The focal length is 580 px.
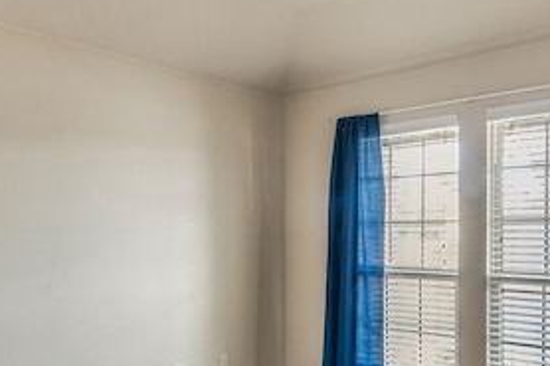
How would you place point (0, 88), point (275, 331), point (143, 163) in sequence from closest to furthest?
point (0, 88) → point (143, 163) → point (275, 331)

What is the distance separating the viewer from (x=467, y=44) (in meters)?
3.77

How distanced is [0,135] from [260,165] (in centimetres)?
203

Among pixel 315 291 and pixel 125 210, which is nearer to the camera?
pixel 125 210

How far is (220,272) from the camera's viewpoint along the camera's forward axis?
434 centimetres

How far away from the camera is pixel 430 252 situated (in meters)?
4.01

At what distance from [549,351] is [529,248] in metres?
0.63

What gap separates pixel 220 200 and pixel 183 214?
373 millimetres

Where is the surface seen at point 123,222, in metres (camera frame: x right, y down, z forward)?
(-0.98, 0.27, 3.76)

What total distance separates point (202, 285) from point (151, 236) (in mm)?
580

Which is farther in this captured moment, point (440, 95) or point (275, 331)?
point (275, 331)

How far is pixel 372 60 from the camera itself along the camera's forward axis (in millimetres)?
4180

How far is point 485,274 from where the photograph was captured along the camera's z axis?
3700 mm

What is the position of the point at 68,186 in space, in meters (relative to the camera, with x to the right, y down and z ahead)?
(-1.24, 0.04, 3.48)

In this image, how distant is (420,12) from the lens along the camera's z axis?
12.0 ft

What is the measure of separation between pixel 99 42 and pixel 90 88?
11.1 inches

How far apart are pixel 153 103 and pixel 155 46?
0.38 m

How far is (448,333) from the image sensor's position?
3.86 metres

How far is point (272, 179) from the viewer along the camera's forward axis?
4781mm

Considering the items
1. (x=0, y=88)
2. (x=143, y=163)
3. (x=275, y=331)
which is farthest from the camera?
(x=275, y=331)

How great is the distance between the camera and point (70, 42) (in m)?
3.56

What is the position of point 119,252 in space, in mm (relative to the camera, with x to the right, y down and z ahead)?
(-1004, 458, 3715)

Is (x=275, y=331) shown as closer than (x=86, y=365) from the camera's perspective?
No
